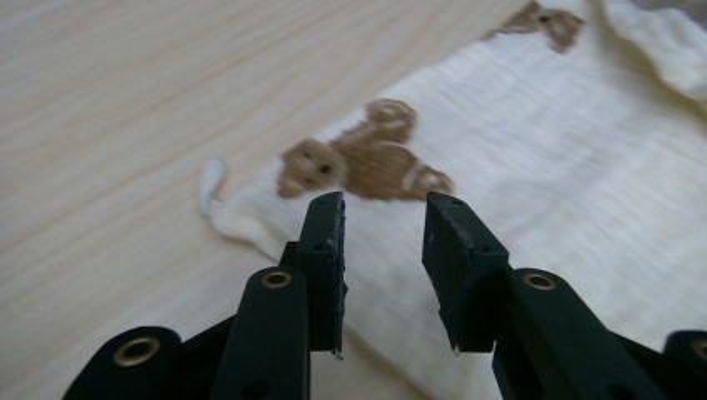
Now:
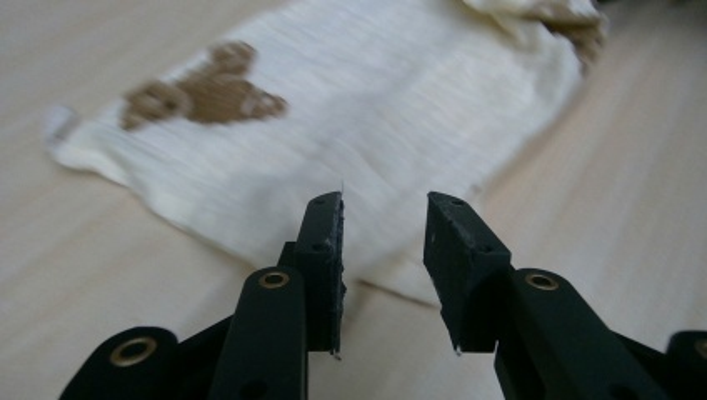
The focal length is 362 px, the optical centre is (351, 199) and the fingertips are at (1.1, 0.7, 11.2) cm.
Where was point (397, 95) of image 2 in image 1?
[585, 193]
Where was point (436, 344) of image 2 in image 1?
out of view
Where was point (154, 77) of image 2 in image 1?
[309, 135]
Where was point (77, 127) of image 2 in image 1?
[235, 189]
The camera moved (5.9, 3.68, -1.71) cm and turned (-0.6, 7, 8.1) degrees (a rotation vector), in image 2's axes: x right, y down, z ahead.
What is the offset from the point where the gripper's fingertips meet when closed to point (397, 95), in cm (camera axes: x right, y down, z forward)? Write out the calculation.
In image 1: (585, 193)
Lens distortion: small
Corrected for the turn = (585, 193) rotated by (0.6, -7, -8.1) degrees = (524, 162)
Disparity in x = 524 − 397 = 127 px
Pixels from centre = 524 − 351 = 173 px
Depth = (focal length × move right − pixels from centre × move ahead) ÷ disparity = (362 × 5.9 − 173 × (-1.71)) ÷ 127 = (2135.8 − (-295.83)) ÷ 127 = 2431.63 ÷ 127 = 19.1 cm
Right of the camera = (x − centre x) × depth ÷ focal length = (397 − 351) × 19.1 ÷ 362 = 2.4 cm
Down from the camera = (y − centre y) × depth ÷ focal length = (95 − 199) × 19.1 ÷ 362 = -5.5 cm
Offset = (right, down, depth) − fingertips = (2.4, -5.5, 19.1) − (1.1, 0.7, 11.2) = (1.3, -6.2, 7.9) cm
Would the fingertips close on that exact spot? no
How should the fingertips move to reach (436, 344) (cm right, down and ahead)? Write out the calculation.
In image 1: out of view, so can't triangulate
Estimated depth ≈ 13.7 cm
Right of the camera = (x − centre x) × depth ÷ focal length = (436 − 351) × 13.7 ÷ 362 = 3.2 cm
Down from the camera = (y − centre y) × depth ÷ focal length = (344 − 199) × 13.7 ÷ 362 = 5.5 cm
Offset = (right, down, depth) − fingertips = (3.2, 5.5, 13.7) − (1.1, 0.7, 11.2) = (2.1, 4.8, 2.5) cm
Would the fingertips close on that exact spot? no
